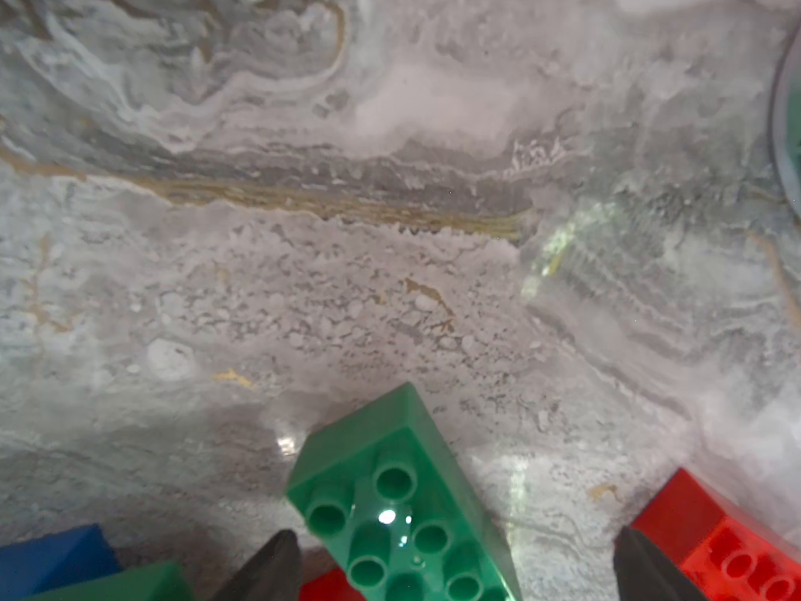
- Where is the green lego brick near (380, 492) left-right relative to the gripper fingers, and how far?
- left by 1.6 cm
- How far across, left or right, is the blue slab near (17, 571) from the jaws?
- left by 10.5 cm
